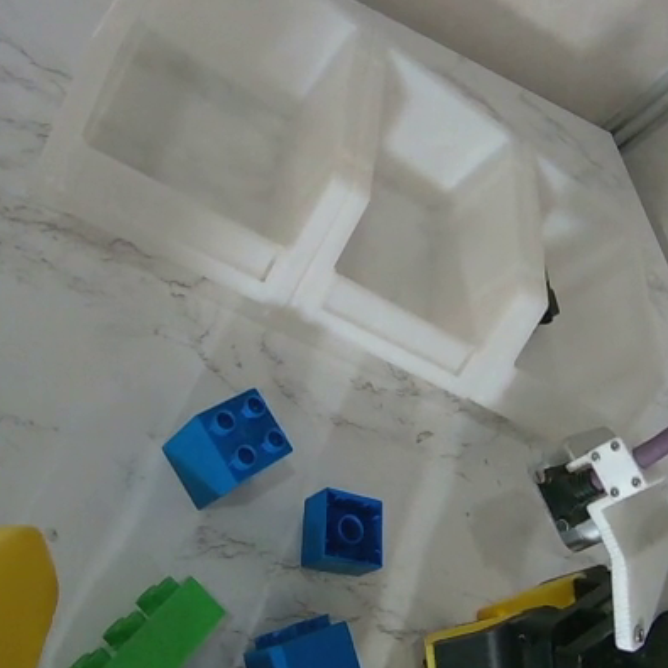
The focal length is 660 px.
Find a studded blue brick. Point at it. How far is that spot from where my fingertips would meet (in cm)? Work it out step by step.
Where the fingertips would meet: pixel (385, 565), depth ≈ 9.5 cm
Studded blue brick: pixel (344, 523), depth ≈ 30.2 cm
Ahead = object depth − fingertip depth = 30.2 − 9.5 = 20.7 cm
Right of the fingertips ≈ -1.7 cm
Down from the fingertips ≈ 4.5 cm
Distance = √(ahead² + right² + down²) = √(20.7² + (-1.7)² + 4.5²) = 21.3 cm
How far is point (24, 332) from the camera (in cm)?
27.0
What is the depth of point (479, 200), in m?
0.437
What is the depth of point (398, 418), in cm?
37.5
